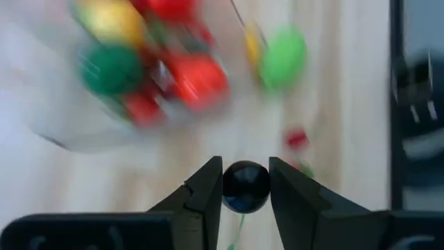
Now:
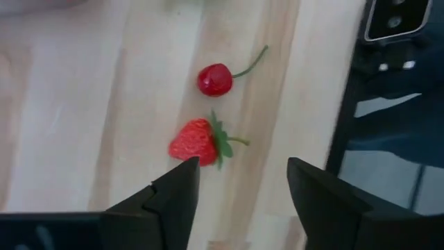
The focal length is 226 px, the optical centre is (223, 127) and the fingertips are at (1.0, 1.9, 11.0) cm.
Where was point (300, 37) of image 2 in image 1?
[346, 108]
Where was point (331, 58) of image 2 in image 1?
[373, 119]
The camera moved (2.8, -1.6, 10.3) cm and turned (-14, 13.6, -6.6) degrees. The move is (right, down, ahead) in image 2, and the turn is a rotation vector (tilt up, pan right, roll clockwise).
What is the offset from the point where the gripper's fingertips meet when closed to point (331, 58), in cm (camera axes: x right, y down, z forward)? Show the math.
Same point in image 1: (373, 119)
Lens distortion: too large to triangulate
Depth: about 19.7 cm
Right of the camera = (x - centre x) * depth / focal length = (331 - 223) * 19.7 / 226 = 9.4 cm
Down from the camera = (y - centre y) * depth / focal length = (58 - 127) * 19.7 / 226 = -6.0 cm
From the fingertips = (right, down, depth) - fingertips = (9.4, -6.0, 19.7) - (1.0, 1.9, 11.0) = (8.4, -7.9, 8.7) cm
Between the fingers? no
